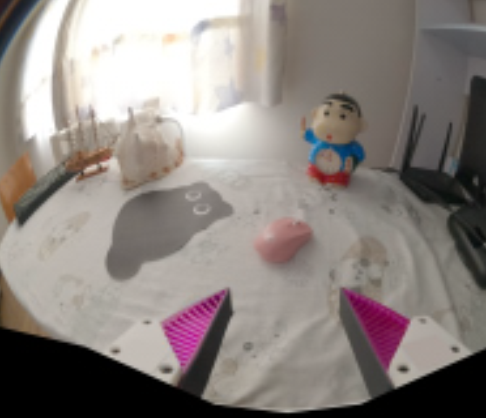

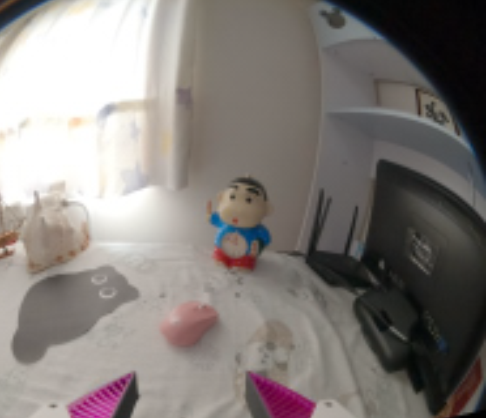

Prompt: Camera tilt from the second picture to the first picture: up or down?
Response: down

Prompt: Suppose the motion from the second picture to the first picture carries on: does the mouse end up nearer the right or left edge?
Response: right

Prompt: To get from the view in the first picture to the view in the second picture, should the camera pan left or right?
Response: right

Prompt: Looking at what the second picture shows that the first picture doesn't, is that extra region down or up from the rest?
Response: up

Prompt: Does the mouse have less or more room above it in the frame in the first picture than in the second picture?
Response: less

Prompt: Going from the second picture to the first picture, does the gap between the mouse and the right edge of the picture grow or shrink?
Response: shrink

